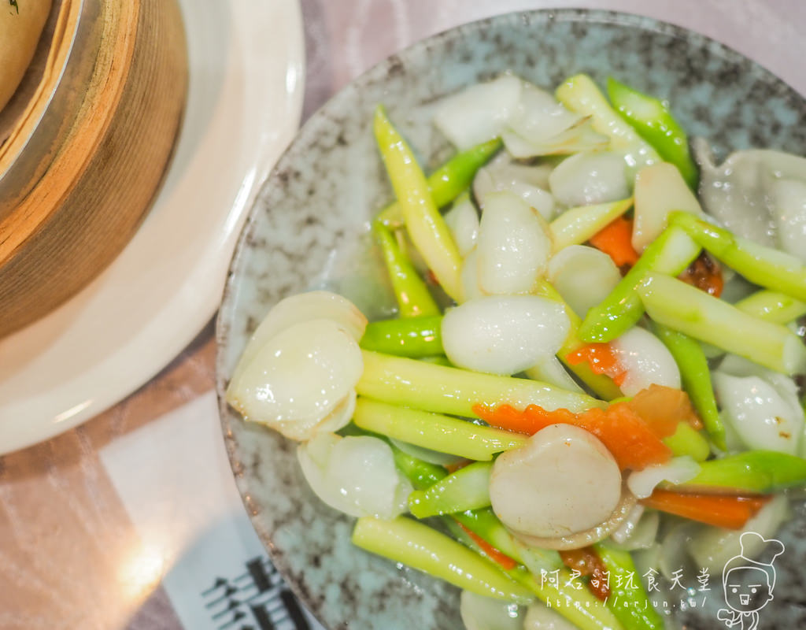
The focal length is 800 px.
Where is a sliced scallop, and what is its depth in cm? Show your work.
Pixel: (299, 377)
Edges: (242, 415), (356, 340)
Span in the image = sqrt((356 - 242)**2 + (415 - 340)**2) = 136 px
True span ~ 3.6 cm
Distance from the camera = focal length * true span / span in the image = 800 * 3.6 / 136 = 21.2 cm
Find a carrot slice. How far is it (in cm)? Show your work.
Pixel: (596, 422)
Edges: (473, 405), (668, 448)
Span in the image = sqrt((668 - 473)**2 + (448 - 405)**2) = 200 px
True span ~ 4.9 cm
Distance from the camera = focal length * true span / span in the image = 800 * 4.9 / 200 = 19.6 cm
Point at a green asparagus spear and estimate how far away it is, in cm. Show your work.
Pixel: (457, 389)
Edges: (360, 379), (604, 403)
Span in the image = sqrt((604 - 360)**2 + (403 - 379)**2) = 245 px
True span ~ 6.4 cm
Distance from the camera = focal length * true span / span in the image = 800 * 6.4 / 245 = 20.9 cm
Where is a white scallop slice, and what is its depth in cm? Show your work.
Pixel: (556, 484)
Edges: (490, 498), (617, 468)
Span in the image = sqrt((617 - 490)**2 + (498 - 468)**2) = 130 px
True span ~ 3.2 cm
Distance from the camera = focal length * true span / span in the image = 800 * 3.2 / 130 = 19.7 cm
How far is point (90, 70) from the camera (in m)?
0.189
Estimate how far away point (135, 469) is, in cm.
25.8
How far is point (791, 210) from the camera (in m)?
0.215
